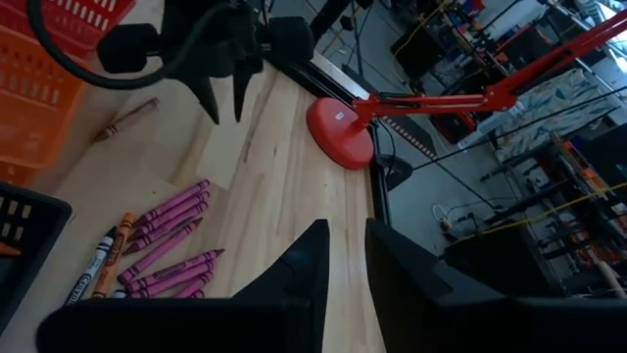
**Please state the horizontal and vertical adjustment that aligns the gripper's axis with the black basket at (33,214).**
Left by 191 millimetres, then down by 36 millimetres

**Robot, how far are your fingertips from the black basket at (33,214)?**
Approx. 211 millimetres

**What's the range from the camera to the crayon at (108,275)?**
Approx. 237 millimetres

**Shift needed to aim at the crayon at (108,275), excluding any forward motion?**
Left by 168 millimetres, then down by 96 millimetres

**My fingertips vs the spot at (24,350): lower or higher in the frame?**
Higher

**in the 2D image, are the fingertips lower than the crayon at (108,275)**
No

